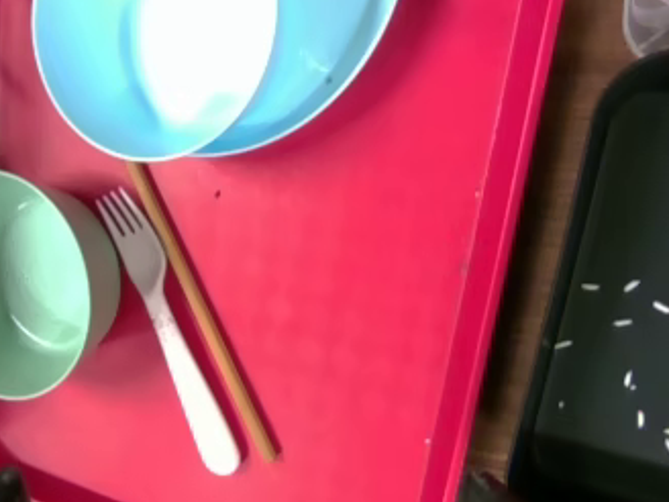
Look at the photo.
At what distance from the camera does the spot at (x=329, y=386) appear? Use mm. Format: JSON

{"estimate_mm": 325}

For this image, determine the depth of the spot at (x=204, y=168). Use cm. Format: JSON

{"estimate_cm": 32.7}

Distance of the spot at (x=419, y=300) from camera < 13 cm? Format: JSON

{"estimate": false}

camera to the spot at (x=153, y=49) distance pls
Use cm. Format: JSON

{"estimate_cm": 32.0}

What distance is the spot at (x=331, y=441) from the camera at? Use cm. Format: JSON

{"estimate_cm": 32.9}

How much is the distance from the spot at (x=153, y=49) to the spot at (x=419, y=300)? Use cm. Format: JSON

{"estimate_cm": 17.7}

